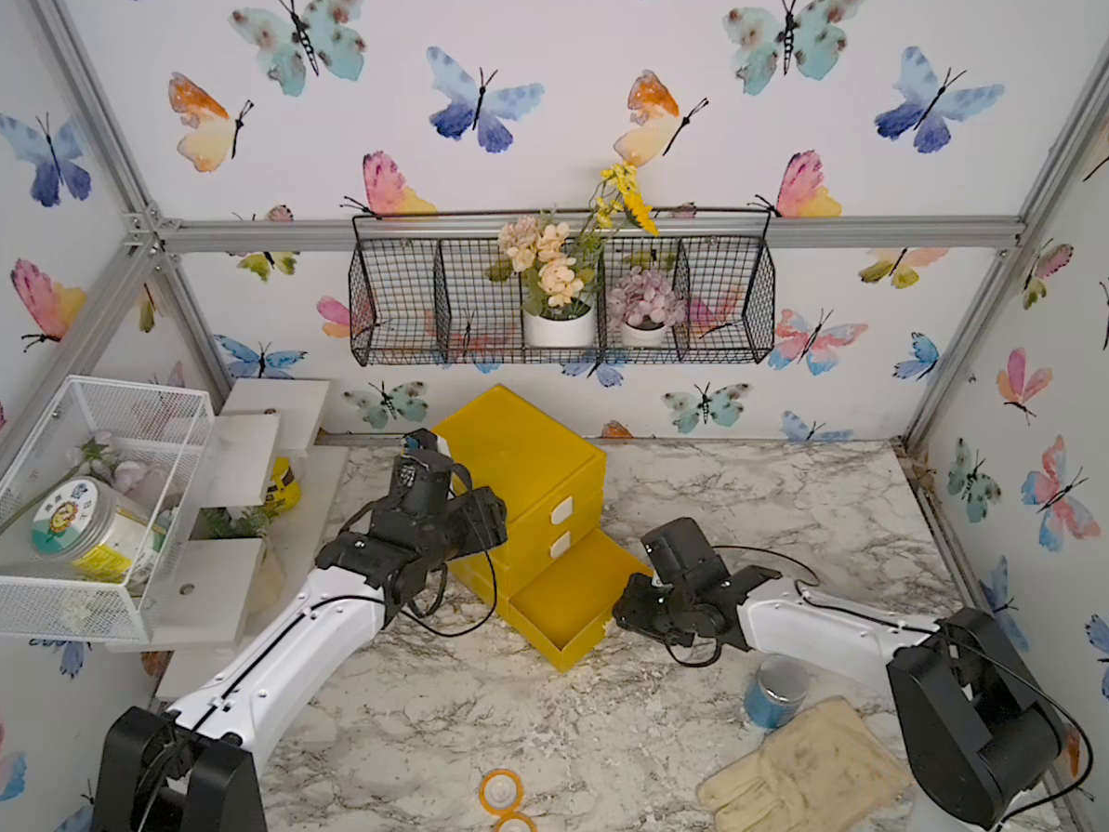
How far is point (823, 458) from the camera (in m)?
1.216
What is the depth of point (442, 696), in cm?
93.3
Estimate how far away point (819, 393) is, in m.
1.185
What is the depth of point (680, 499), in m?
1.159
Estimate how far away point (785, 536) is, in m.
1.110
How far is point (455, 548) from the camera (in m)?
0.737
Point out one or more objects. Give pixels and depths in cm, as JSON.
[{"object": "yellow toy figure", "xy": [283, 488], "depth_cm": 108.1}, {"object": "clear mesh box", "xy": [131, 459], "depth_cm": 76.2}, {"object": "white pot green plant", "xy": [212, 523], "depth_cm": 96.6}, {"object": "cream work glove", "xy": [779, 798], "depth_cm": 84.7}, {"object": "white stepped shelf", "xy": [265, 511], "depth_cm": 96.8}]
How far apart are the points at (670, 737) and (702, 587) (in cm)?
26.8
